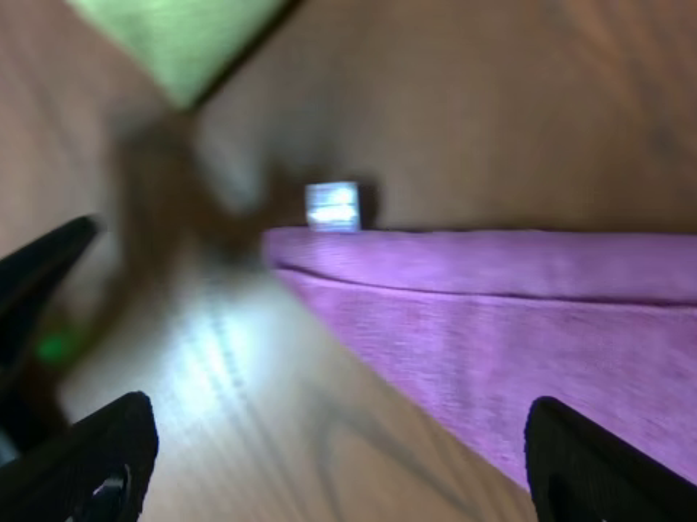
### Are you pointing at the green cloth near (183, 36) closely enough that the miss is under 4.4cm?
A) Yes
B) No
B

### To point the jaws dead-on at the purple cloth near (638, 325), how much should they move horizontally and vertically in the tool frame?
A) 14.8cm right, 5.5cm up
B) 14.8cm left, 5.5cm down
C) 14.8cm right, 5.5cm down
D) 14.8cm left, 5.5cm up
C

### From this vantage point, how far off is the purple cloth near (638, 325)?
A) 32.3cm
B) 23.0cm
B

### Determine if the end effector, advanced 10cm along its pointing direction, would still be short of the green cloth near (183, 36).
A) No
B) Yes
B

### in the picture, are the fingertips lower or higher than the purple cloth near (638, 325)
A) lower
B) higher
A

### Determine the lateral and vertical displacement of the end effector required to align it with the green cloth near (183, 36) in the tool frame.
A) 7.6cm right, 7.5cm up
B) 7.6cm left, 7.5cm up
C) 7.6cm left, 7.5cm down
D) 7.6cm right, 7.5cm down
B

